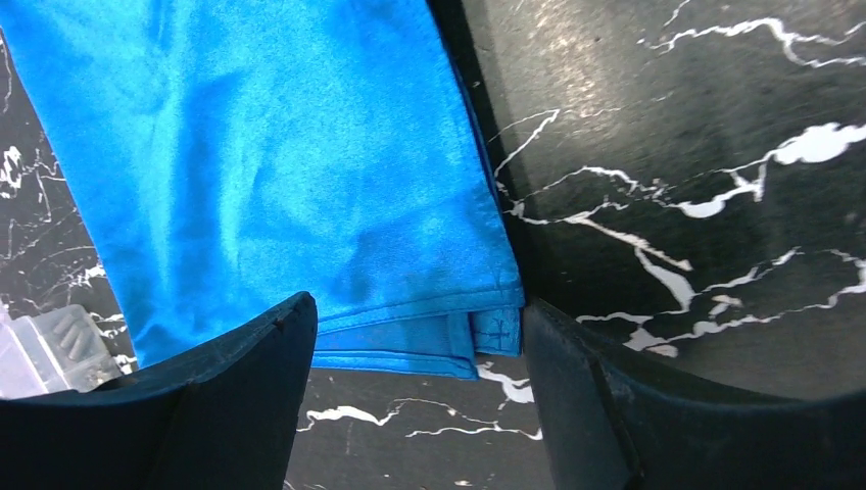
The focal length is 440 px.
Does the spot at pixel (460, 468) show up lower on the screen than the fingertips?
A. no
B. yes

B

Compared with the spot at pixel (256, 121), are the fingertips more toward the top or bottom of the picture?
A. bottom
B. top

A

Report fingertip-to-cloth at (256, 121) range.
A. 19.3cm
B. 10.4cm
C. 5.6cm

B

